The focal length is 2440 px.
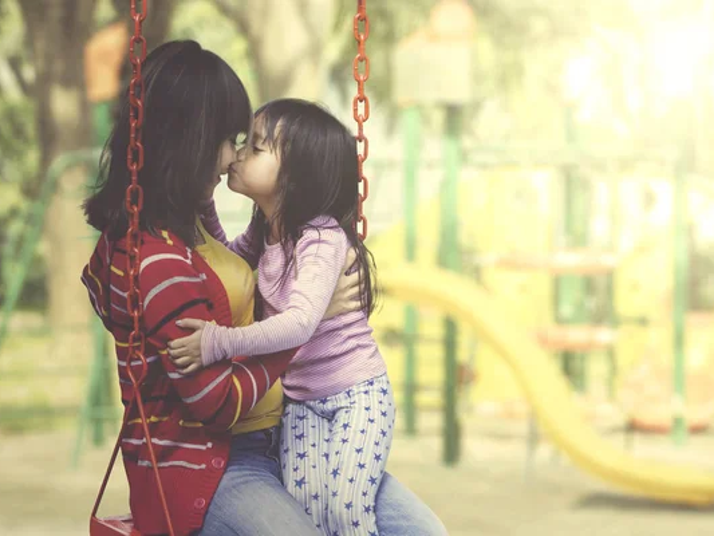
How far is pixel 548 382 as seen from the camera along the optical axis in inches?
528

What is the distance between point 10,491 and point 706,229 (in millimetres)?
11967

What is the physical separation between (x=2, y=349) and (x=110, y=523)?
25.4 m

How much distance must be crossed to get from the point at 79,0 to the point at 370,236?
504cm

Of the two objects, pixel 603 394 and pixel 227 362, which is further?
pixel 603 394

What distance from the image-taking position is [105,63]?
1655 centimetres

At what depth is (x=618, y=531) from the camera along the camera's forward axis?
1229cm

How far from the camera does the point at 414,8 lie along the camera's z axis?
2760 centimetres

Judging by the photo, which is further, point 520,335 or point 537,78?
point 537,78

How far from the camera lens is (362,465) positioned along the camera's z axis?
180 inches

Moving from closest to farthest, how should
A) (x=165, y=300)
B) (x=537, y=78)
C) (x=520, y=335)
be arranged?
1. (x=165, y=300)
2. (x=520, y=335)
3. (x=537, y=78)

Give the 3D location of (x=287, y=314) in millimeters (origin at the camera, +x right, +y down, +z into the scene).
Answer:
(-124, 82, 4353)

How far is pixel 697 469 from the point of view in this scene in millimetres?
14387

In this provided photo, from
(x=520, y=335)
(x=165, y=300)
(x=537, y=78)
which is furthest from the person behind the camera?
(x=537, y=78)

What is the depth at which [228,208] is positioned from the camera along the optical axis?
2325cm

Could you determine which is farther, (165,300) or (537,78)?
(537,78)

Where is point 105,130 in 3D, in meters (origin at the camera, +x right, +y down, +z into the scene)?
(-1.68, -0.92, 16.27)

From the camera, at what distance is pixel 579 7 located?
29.3 m

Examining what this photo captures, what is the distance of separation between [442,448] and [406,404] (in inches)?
55.7

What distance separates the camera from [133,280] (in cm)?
412

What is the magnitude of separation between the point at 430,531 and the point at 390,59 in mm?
22918

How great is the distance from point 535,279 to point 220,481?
1521 cm

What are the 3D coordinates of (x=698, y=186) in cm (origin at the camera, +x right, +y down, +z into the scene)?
(239, -57, 1711)
